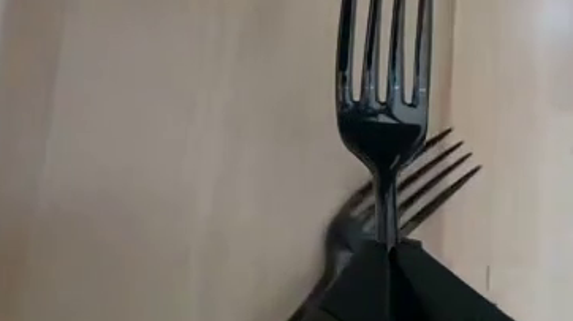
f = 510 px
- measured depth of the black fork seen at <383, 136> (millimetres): 111
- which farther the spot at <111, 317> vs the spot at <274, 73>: spot at <274, 73>
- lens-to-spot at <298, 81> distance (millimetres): 163
